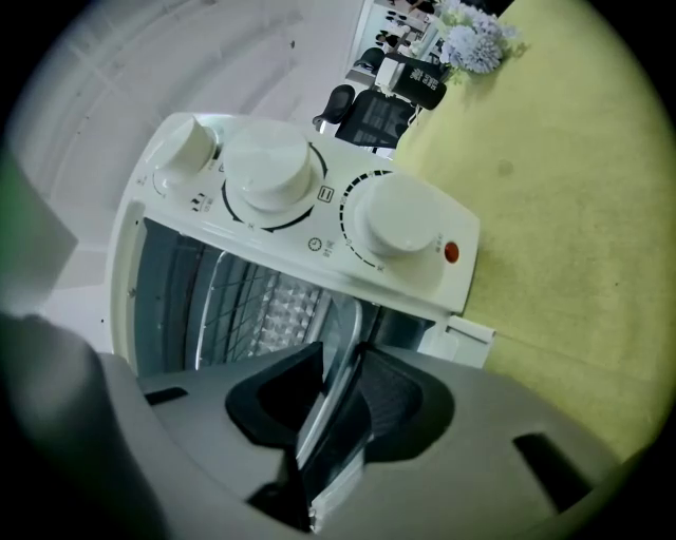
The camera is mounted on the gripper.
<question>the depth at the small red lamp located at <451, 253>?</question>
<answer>About 3.3 in.</answer>
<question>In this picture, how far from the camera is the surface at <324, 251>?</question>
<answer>About 2.9 in.</answer>
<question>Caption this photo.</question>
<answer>Gripper at a white toaster oven</answer>
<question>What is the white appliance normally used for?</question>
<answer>Toasting or baking food</answer>
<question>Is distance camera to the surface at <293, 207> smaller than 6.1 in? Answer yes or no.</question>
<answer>Yes.</answer>
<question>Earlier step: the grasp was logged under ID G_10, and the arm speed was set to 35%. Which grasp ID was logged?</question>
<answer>The grasp was logged under ID G_10.</answer>
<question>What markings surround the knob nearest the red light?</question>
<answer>A ring of short black dashes surrounds it.</answer>
